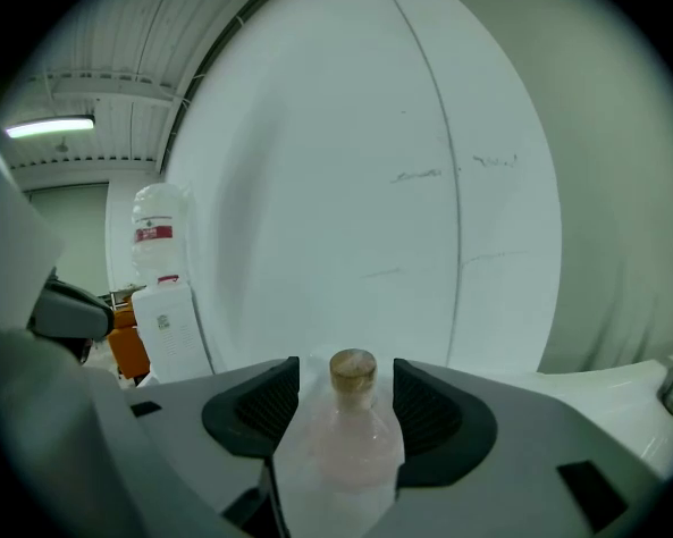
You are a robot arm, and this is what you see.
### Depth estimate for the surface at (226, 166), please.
Approximately 37.4 cm

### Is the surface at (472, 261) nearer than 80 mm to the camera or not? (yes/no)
No

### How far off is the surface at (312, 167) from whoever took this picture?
Approximately 20.8 cm

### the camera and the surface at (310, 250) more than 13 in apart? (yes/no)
No

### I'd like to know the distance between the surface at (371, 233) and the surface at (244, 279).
Approximately 29.5 cm

